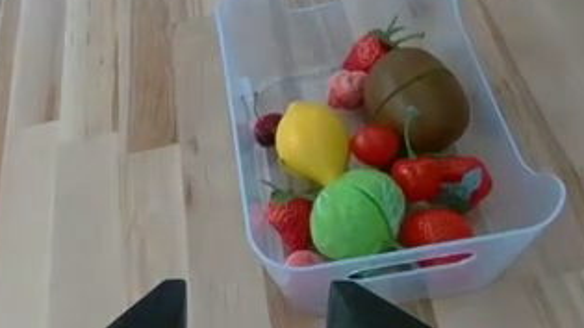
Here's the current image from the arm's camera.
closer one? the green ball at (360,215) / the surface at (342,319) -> The surface at (342,319) is nearer.
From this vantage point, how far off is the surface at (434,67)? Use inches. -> About 13.8 in from the camera.
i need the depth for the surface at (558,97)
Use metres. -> Close to 0.391 m.
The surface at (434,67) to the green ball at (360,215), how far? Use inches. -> Roughly 4.0 in in a straight line.
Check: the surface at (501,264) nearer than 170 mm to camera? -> No.
